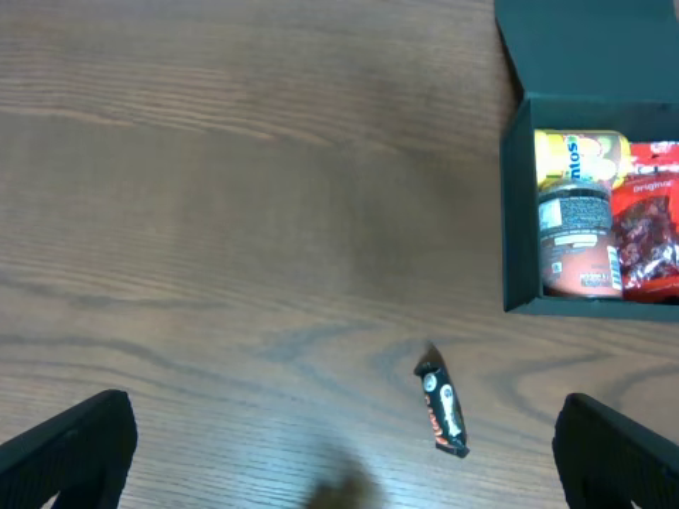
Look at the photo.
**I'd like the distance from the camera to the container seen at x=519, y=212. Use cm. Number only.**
41.7

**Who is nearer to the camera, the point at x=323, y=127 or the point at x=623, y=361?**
point at x=623, y=361

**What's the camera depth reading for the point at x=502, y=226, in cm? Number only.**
45.4

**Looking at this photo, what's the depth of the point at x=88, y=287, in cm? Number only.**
45.5

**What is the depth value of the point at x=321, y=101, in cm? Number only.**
49.9

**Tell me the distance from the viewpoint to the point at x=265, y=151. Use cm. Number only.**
48.6

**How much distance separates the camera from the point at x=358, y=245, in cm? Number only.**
45.5

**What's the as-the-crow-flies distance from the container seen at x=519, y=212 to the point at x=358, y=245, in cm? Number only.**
15.3

